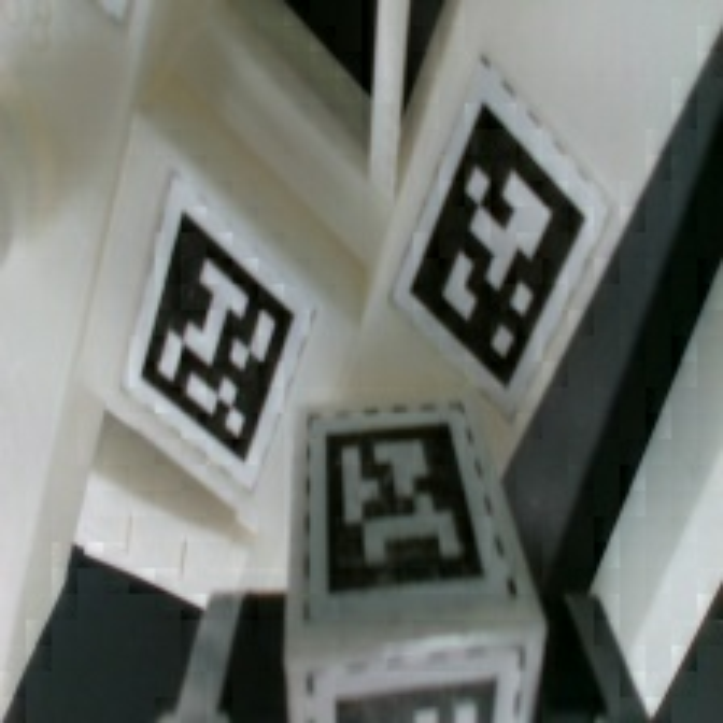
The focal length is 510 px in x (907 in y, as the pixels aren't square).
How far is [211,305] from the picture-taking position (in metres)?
0.086

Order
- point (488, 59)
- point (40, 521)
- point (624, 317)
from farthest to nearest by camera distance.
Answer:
point (624, 317) → point (40, 521) → point (488, 59)

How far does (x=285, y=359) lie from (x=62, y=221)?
3.7 cm

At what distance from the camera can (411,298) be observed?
3.35 inches

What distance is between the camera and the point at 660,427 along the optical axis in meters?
0.200

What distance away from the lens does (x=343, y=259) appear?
0.292ft

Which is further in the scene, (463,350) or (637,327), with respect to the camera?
(637,327)

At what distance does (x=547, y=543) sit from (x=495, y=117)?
16.7 cm

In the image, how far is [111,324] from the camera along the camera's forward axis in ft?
0.287

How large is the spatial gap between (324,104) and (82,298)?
4.5cm

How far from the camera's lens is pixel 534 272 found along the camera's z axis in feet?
0.273

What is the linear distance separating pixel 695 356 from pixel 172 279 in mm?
186

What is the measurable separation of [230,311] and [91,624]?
0.197 m

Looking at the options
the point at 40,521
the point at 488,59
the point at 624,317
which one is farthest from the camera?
the point at 624,317

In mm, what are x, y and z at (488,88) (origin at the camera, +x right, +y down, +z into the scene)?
(18, -22, 76)

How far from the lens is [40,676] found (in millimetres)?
245

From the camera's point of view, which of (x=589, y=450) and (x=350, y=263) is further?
(x=589, y=450)

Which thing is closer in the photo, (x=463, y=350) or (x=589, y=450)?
(x=463, y=350)

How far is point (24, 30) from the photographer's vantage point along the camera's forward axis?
75mm

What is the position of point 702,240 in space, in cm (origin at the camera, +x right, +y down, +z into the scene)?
(12.0, -2.3, 18.2)

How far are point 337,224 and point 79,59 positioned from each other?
0.041m

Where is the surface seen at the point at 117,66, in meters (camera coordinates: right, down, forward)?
(-0.037, -0.024, 0.076)

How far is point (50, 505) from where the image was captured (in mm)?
102
